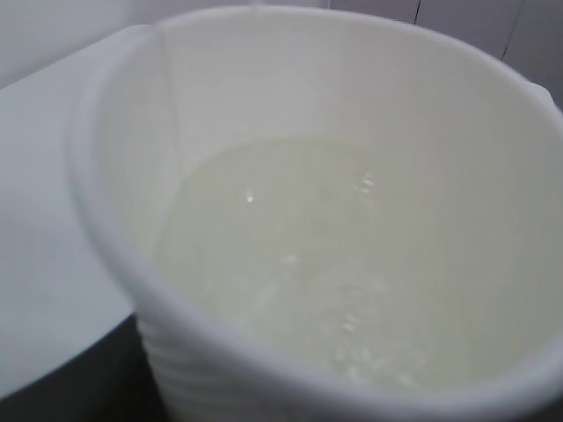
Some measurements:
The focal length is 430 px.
Which of the two, the point at x=21, y=296 or the point at x=455, y=17, is further from the camera?
=> The point at x=455, y=17
How far does the point at x=110, y=25 lie from the point of view of this shot?
=> ~62.3 centimetres
Let me know the depth of the point at x=91, y=296.
=> ~25.8 centimetres
If you stretched a string from the point at x=455, y=17 straight to the point at x=21, y=296, how long would it be?
=> ~139.4 centimetres
How far back from the lens is the point at x=480, y=40?
=> ~134.2 centimetres
The point at x=9, y=172 and the point at x=506, y=54: which one is nearer to the camera?
=> The point at x=9, y=172
